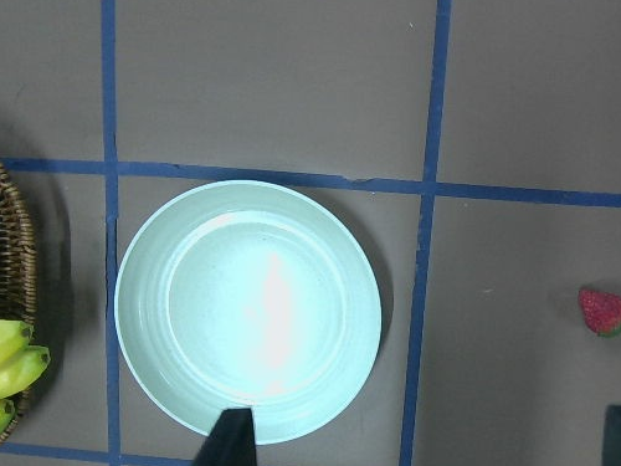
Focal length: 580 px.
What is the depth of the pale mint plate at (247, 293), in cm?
42.5
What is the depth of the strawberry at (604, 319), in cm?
40.9
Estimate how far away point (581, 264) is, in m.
0.430
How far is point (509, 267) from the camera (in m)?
0.433
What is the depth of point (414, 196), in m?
0.426
